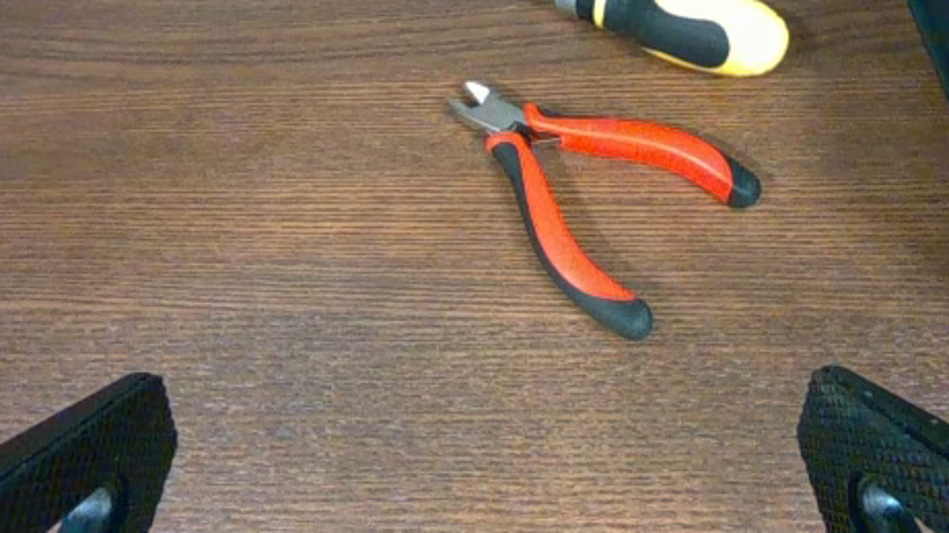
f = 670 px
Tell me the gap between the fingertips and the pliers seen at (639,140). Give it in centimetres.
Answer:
It's 14.4cm.
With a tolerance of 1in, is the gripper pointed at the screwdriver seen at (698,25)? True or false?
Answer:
False
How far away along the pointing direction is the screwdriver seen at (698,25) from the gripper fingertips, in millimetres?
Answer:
155mm more.
